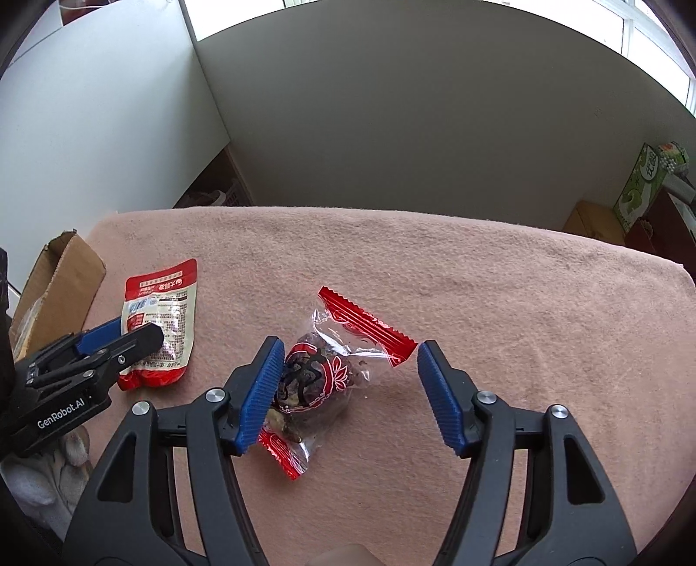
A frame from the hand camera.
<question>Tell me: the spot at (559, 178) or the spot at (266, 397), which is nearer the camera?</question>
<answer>The spot at (266, 397).</answer>
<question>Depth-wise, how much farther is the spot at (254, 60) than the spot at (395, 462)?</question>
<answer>0.31 meters.</answer>
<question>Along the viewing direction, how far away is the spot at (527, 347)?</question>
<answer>0.12 meters.</answer>
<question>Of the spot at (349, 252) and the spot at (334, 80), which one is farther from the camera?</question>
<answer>The spot at (334, 80).</answer>
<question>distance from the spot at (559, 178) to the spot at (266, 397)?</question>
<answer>0.72 meters.</answer>
